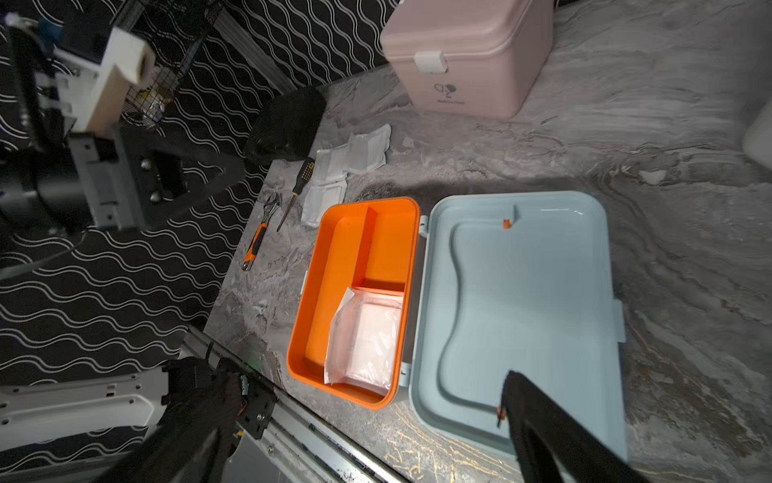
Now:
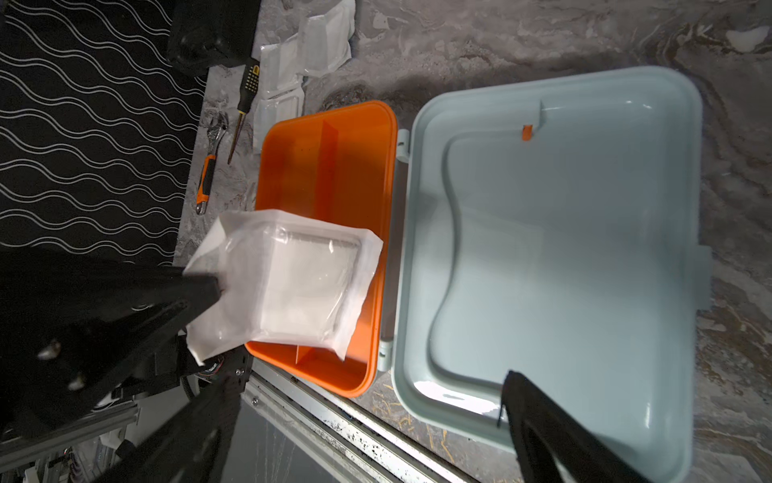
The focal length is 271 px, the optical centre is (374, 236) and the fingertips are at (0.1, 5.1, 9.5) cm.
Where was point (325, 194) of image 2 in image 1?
[364, 258]
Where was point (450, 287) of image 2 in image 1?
[455, 328]
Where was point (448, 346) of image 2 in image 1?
[453, 374]
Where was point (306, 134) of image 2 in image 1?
[354, 215]
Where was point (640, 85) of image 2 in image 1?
[572, 200]
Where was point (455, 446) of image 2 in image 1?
out of view
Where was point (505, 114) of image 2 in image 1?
[492, 211]
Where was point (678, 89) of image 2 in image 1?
[593, 205]
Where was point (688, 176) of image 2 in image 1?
[604, 259]
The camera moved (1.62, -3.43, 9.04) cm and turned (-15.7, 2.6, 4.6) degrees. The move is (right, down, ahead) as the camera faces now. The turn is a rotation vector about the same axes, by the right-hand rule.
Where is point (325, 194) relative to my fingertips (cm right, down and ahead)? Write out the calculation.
Match in image 1: (364, 258)
Lens distortion: small
With the camera's turn undone = (364, 258) rotated by (15.7, -2.6, -4.6) degrees = (350, 184)
Disparity in x = 350 − 325 = 25 px
Pixels from centre = 350 − 374 = -24 px
Depth = (focal length × move right − pixels from centre × move ahead) / disparity = (271 × 1.62 − (-24) × 9.04) / 25 = (439.02 − (-216.96)) / 25 = 655.98 / 25 = 26.2 cm
Right of the camera ≈ -4.7 cm
Down from the camera ≈ -3.8 cm
From the fingertips = (right, down, depth) − fingertips = (-4.7, -3.8, 26.2) − (0.1, 5.1, 9.5) = (-4.8, -8.9, 16.7) cm
Is that point where the fingertips would close? no
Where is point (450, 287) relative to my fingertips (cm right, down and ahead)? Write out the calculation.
Match in image 1: (455, 328)
Lens distortion: small, but non-square pixels can throw off triangulation
Depth by eye ≈ 20.7 cm
Right of the camera ≈ 5.9 cm
Down from the camera ≈ 3.7 cm
From the fingertips = (right, down, depth) − fingertips = (5.9, 3.7, 20.7) − (0.1, 5.1, 9.5) = (5.8, -1.4, 11.2) cm
Is that point where the fingertips would close? no
